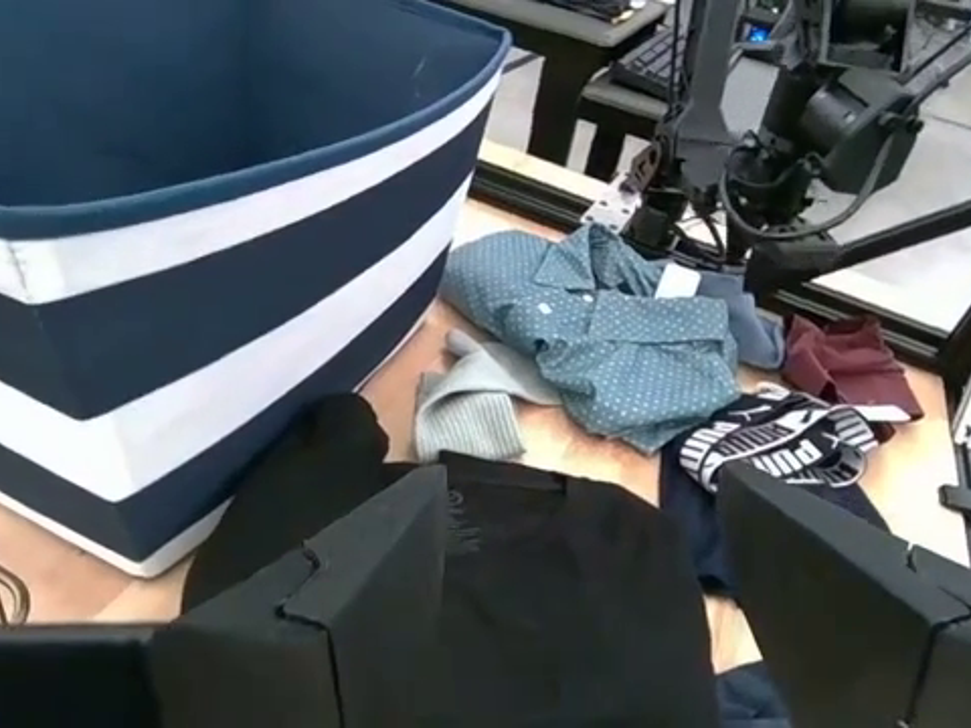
> State the distance between the gripper fingertips and the black cloth near 573,648.
26.0cm
